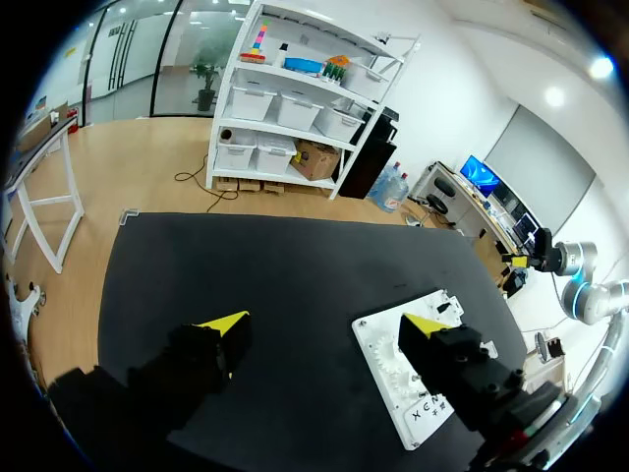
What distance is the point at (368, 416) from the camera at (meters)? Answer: The distance from the camera to the point at (368, 416) is 0.201 meters.
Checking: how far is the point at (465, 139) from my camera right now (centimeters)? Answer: In camera coordinates, the point at (465, 139) has a depth of 221.7 centimeters.
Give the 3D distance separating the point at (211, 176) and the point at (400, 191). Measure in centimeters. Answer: In the real scene, the point at (211, 176) and the point at (400, 191) are separated by 172.1 centimeters, point to point.
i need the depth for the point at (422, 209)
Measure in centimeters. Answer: The point at (422, 209) has a depth from the camera of 257.5 centimeters.
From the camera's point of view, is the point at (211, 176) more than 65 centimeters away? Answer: Yep.
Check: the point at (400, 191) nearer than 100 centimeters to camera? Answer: Nope.
